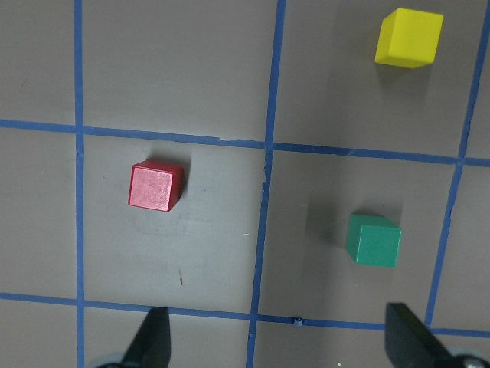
the small matte red cube lateral side relative to the gripper: left
the small matte red cube vert. offset from the tool axis, wrist cam (m; use signs: + is down): -0.027
